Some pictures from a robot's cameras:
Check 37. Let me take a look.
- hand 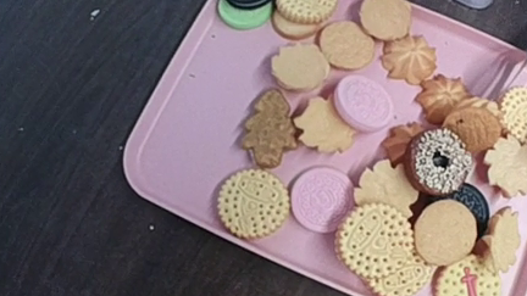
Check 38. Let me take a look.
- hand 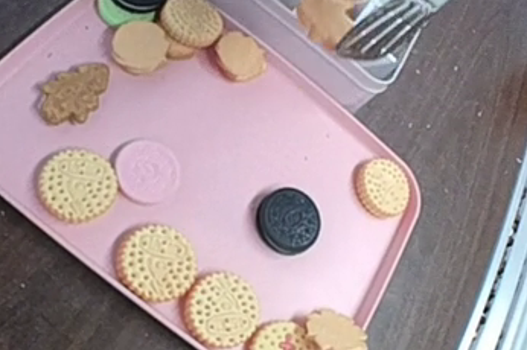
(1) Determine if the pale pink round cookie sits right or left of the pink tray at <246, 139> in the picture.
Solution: left
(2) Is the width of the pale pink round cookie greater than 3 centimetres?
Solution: yes
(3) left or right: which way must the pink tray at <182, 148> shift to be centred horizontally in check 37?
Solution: right
